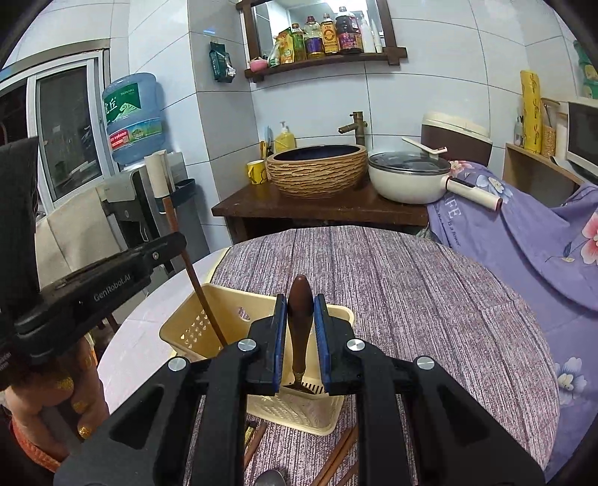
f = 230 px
**Question:** camera to the wooden-handled utensil located at (300, 322) distance pls
(in centimetres) Reply in plain English.
**Answer:** The wooden-handled utensil located at (300, 322) sits about 11.6 centimeters away.

**Question:** From where the camera sits, does pixel (361, 322) lie nearer than pixel (253, 62)?
**Answer:** Yes.

**Question:** Tell me the distance from the camera to pixel (241, 193). (in centimetres) Reply in plain English.
**Answer:** Roughly 99.0 centimeters.

**Question:** Which one is deeper in the image, pixel (313, 68) or pixel (434, 228)? Reply in plain English.
**Answer:** Pixel (313, 68) is further.

**Question:** Estimate the distance from the camera to pixel (324, 346). (in centimetres) Reply in plain English.
**Answer:** I'd say 7.6 centimeters.

**Question:** How far does pixel (330, 368) lie from the point of view of this shot in centimetres? Reply in plain English.
**Answer:** About 6.6 centimeters from the camera.

